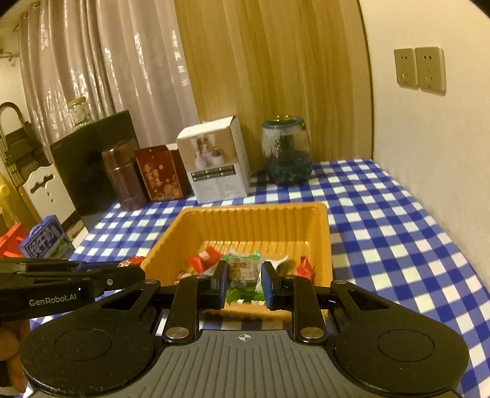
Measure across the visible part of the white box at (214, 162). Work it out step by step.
Real size ≈ 19.4 cm
Edge pixels: (205, 122), (224, 199)
Apparent size = √((224 - 205)² + (199 - 122)²) = 79 px
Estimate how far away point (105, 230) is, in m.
0.543
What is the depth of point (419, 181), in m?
0.390
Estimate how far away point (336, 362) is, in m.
0.045
